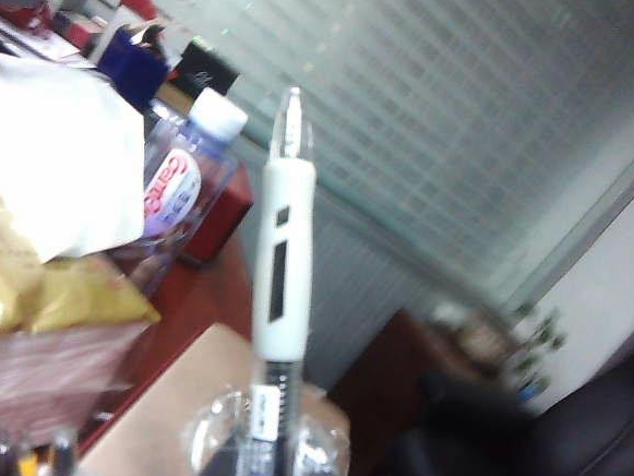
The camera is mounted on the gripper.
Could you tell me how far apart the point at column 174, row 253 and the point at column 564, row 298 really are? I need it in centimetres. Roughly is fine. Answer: 147 cm
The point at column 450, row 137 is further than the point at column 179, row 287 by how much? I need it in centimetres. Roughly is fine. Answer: 86 cm
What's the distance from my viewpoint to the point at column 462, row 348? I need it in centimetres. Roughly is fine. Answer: 146 cm
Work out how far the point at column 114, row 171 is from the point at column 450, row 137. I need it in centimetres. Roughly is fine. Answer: 121 cm
